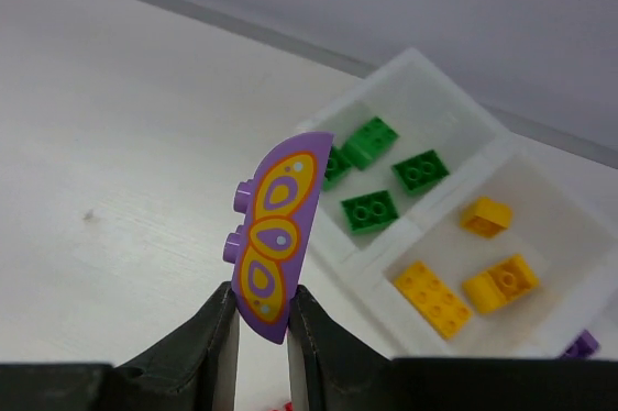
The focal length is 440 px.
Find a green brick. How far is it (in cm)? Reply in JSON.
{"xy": [423, 170], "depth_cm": 40.5}
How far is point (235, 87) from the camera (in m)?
0.45
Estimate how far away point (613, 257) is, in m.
0.32
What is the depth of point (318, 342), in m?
0.09
